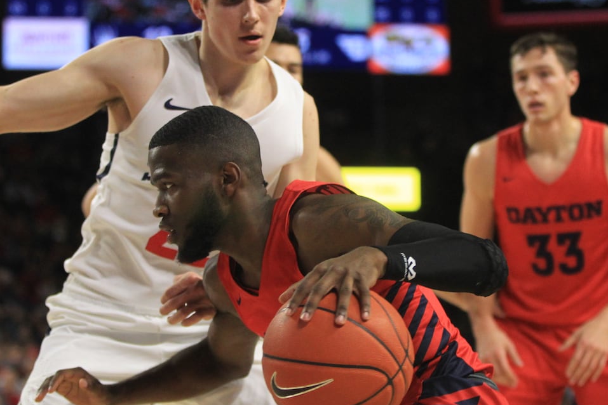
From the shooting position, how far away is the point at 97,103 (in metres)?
3.17

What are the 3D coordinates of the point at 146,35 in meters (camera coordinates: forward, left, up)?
(13.29, 2.03, 2.16)

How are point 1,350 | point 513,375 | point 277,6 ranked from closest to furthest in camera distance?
point 277,6 → point 513,375 → point 1,350

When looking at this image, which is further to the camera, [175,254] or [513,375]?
[513,375]

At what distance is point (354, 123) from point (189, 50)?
48.3 feet

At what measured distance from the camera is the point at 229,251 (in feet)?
8.76

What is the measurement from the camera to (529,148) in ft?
15.6

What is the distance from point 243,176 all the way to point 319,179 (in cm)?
200

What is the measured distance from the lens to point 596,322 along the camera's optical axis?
409 centimetres

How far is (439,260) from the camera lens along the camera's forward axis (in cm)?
238

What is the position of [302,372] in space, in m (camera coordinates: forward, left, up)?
(2.37, 0.00, -0.39)

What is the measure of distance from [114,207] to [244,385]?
703 mm

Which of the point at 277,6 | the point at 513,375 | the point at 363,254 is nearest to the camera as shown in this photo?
the point at 363,254

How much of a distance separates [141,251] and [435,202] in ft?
38.9

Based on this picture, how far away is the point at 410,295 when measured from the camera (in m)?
2.58

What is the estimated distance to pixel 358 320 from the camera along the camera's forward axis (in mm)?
2366

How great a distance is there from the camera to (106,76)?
3154 millimetres

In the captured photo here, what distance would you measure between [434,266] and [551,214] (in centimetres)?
234

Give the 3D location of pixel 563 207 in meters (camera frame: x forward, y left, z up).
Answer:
(4.56, -1.14, -0.02)

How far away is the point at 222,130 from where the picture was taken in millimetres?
2616

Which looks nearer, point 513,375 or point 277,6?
point 277,6

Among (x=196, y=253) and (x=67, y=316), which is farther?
(x=67, y=316)

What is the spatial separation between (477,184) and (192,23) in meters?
10.0
